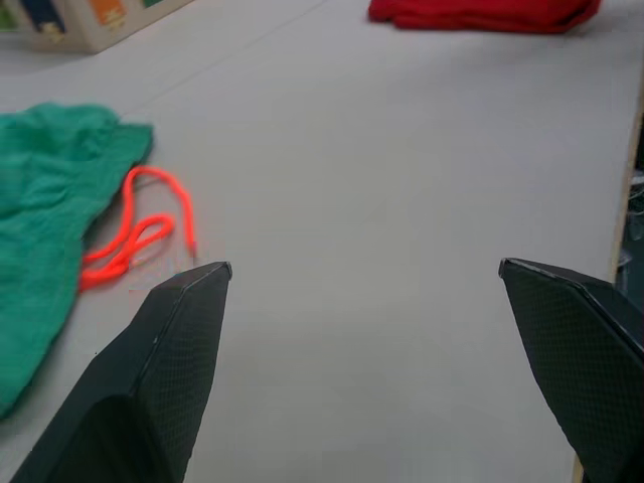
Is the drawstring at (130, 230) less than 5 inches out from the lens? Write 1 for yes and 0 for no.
0
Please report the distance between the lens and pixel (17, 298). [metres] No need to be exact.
0.19 metres.
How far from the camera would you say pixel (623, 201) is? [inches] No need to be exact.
9 inches.
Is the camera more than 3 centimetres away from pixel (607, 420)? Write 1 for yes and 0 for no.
1
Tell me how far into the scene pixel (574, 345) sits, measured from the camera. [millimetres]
71 millimetres.
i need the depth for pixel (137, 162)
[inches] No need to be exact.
11 inches.
